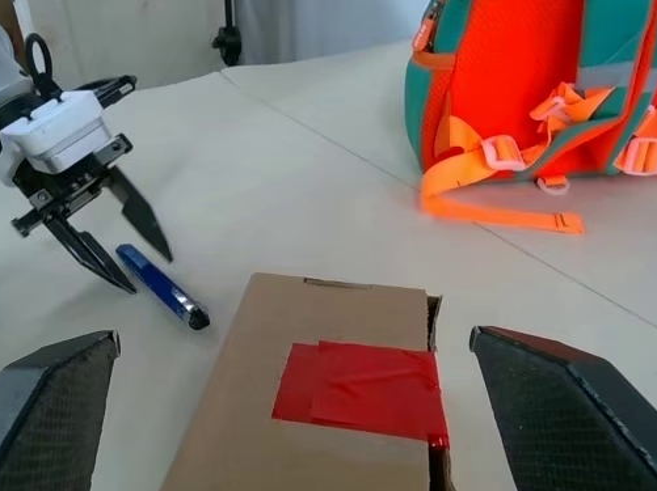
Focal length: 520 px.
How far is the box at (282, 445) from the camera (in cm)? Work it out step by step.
Physical size ≈ 9.3 cm
Edge pixels: (181, 445), (447, 445)
Size in pixels = 447 - 181 = 266 px
Depth = focal length * physical size / size in pixels = 520 * 9.3 / 266 = 18.2 cm
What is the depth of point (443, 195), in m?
0.44
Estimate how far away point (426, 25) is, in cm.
40.5
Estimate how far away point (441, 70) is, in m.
0.40
